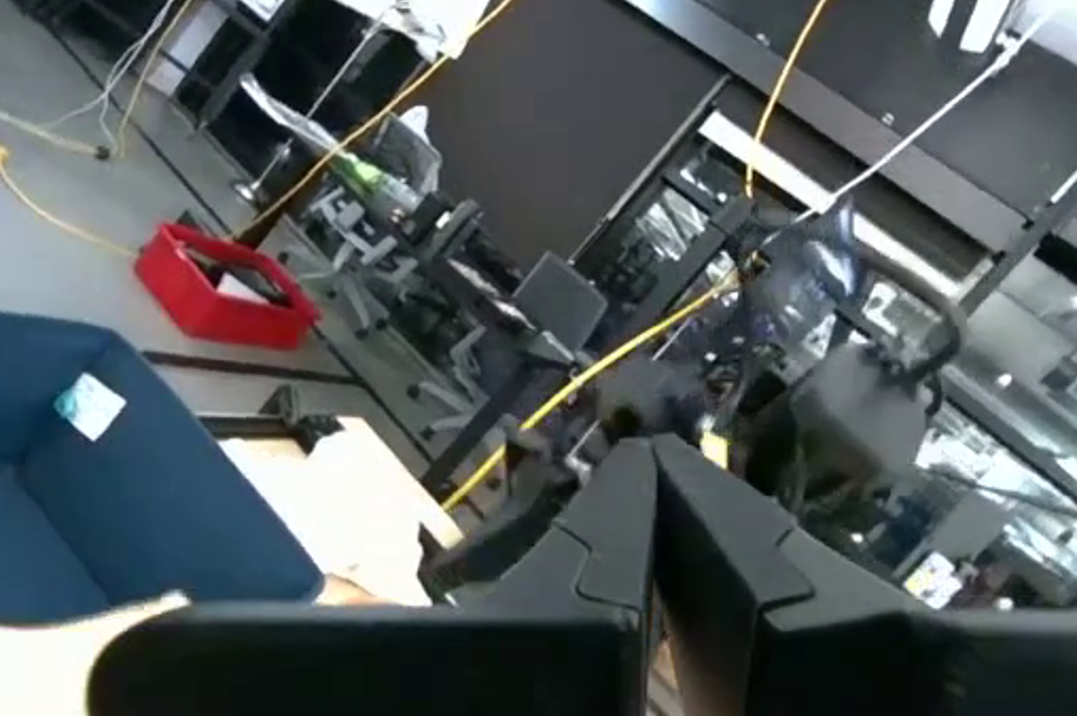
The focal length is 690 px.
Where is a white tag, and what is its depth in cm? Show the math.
Pixel: (90, 405)
Edge pixels: (72, 425), (108, 385)
Size in pixels = √((108 - 72)² + (425 - 385)²) = 54 px
Actual size ≈ 4.0 cm
Distance = focal length · actual size / size in pixels = 690 · 4.0 / 54 = 51.1 cm
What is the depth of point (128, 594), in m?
0.497
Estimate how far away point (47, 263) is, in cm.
211.0
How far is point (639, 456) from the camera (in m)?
0.093
